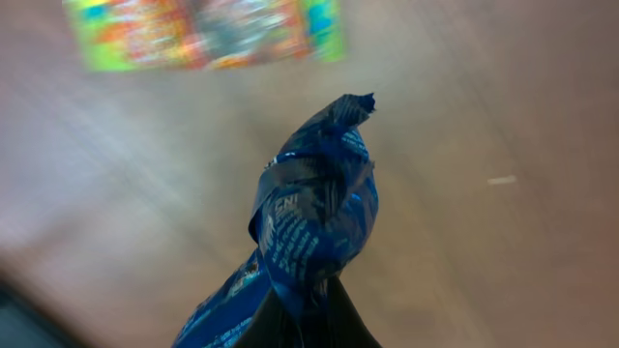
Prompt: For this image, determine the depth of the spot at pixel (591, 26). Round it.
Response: 24 cm

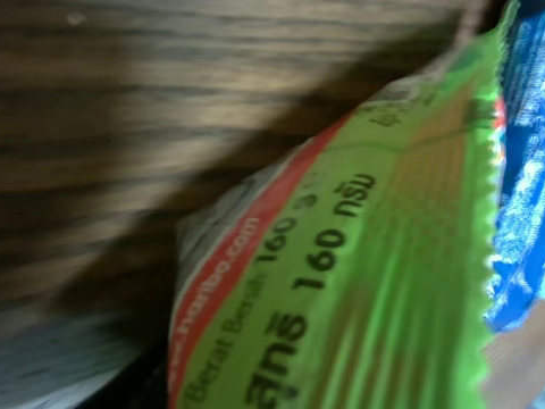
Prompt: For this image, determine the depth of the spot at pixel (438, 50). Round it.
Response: 11 cm

